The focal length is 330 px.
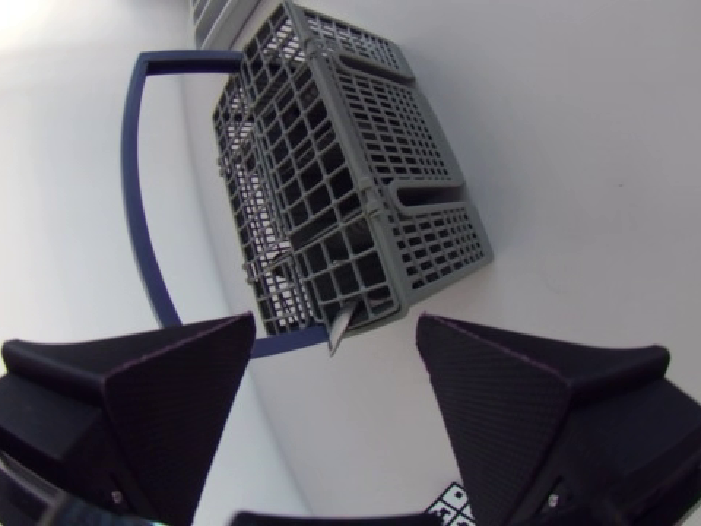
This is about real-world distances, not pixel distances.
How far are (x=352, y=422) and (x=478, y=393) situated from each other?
377mm

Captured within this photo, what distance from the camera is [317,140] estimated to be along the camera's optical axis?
6.93 inches

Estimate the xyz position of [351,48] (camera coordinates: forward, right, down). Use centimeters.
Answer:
(19.9, 0.2, -15.1)

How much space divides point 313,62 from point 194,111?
0.607 meters

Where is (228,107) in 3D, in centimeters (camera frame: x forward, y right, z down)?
(24.4, -10.3, -13.0)

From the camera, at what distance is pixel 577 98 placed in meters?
0.161

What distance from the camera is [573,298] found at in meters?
0.194

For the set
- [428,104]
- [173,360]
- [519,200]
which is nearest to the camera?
[173,360]

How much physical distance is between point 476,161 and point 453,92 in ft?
0.192

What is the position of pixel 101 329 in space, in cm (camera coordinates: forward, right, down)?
(46.7, -44.6, 13.0)

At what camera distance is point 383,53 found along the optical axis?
8.89 inches

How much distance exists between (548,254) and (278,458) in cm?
63.7

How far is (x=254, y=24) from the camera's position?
0.400 meters

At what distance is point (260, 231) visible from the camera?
0.755 ft

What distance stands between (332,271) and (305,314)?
4.1 centimetres

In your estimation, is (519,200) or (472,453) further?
(519,200)

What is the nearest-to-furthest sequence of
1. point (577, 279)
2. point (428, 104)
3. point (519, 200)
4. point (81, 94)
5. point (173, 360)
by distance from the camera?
1. point (173, 360)
2. point (577, 279)
3. point (519, 200)
4. point (428, 104)
5. point (81, 94)

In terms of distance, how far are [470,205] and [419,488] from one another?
335mm

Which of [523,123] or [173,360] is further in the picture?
[523,123]

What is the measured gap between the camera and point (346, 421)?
1.343 ft

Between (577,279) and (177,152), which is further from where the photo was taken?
(177,152)

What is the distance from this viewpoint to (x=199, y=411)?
71 mm

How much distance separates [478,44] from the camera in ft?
0.652
